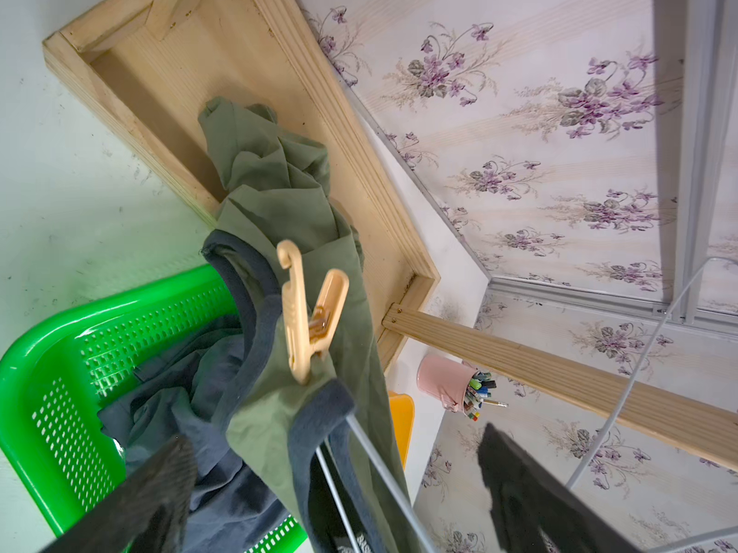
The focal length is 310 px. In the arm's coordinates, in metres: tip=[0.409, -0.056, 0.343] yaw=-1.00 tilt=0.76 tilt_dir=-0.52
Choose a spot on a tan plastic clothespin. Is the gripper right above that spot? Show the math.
Tan plastic clothespin: at (310, 342)
Going straight down, the gripper lands at: (148, 287)
Offset right in the image ≈ 0.029 m
Offset up in the image ≈ 0.009 m (measured parallel to the ground, though from here the point appears below the landing spot)
Image right, in the arm's axes = (cos(yaw), sin(yaw)) = (cos(-1.00), sin(-1.00)) = (0.540, -0.841)
Image up, in the arm's axes = (-sin(yaw), cos(yaw)) = (0.841, 0.540)
Move = offset right × image right + offset up × image up = 0.029 × (0.540, -0.841) + 0.009 × (0.841, 0.540) = (0.023, -0.020) m
New position = tip + move = (0.409, -0.056) + (0.023, -0.020) = (0.432, -0.076) m
Distance to move = √(0.023² + (-0.020)²) = 0.030 m
Lined up (within 0.02 m)? 0.030 ≥ 0.02, so no
